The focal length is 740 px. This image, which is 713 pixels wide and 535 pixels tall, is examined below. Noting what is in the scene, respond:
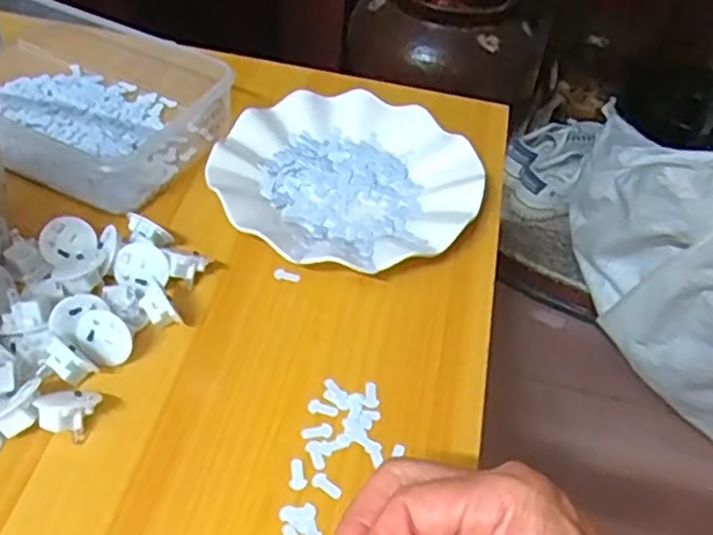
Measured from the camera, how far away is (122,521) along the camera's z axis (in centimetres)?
36.0

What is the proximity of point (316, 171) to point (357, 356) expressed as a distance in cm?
16.3

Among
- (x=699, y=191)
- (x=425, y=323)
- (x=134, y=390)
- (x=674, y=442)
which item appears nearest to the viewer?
(x=134, y=390)

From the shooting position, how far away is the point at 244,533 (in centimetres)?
35.9

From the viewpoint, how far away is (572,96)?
1.408 metres

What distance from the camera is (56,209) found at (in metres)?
0.510

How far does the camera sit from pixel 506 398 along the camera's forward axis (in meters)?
1.062

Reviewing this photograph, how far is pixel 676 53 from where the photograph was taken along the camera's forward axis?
4.234ft

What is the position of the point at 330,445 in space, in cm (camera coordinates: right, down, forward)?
(-1.4, 9.5, 39.7)

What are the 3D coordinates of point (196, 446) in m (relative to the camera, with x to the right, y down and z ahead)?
(-0.084, 0.093, 0.388)

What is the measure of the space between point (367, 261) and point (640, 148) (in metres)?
0.769

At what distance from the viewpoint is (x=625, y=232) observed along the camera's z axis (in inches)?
39.02

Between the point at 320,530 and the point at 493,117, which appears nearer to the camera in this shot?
the point at 320,530

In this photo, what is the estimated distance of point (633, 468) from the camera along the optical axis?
100.7 cm

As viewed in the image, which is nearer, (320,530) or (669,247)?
(320,530)

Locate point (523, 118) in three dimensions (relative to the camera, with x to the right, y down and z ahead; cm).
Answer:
(31.3, -27.8, 138.9)

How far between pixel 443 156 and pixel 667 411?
671 millimetres

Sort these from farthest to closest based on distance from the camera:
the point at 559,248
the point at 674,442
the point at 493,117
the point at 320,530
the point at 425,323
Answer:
the point at 559,248
the point at 674,442
the point at 493,117
the point at 425,323
the point at 320,530

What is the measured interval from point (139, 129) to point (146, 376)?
227 mm

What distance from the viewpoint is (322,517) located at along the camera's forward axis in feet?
1.209

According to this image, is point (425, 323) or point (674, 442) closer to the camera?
point (425, 323)

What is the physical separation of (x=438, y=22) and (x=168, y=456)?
2.993 feet

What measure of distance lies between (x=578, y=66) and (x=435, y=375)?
1128 mm
